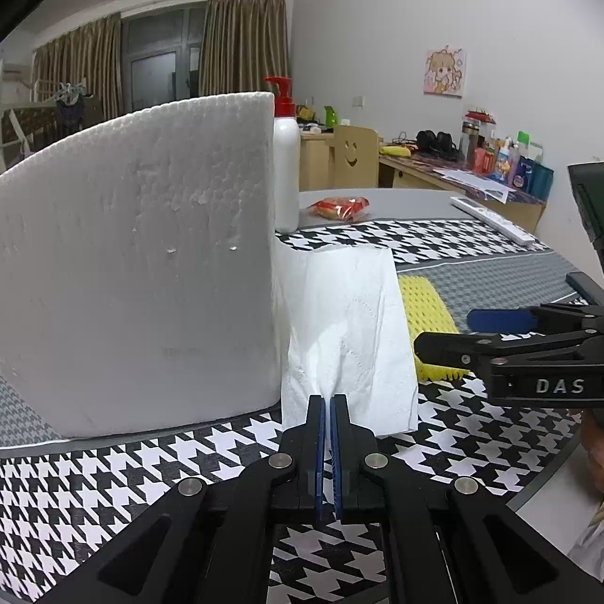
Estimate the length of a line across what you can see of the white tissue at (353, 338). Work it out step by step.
True size ≈ 6.5 cm
Edge pixels: (280, 342), (408, 335)
Size in pixels = √((408 − 280)² + (342 − 335)²) = 128 px
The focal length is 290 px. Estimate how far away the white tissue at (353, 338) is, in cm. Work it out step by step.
Depth = focal length × true size / size in pixels = 290 × 6.5 / 128 = 14.7 cm
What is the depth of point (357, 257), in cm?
16.1
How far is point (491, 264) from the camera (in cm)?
32.8
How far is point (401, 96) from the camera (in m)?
1.324
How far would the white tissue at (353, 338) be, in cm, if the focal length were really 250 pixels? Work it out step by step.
Depth = focal length × true size / size in pixels = 250 × 6.5 / 128 = 12.7 cm
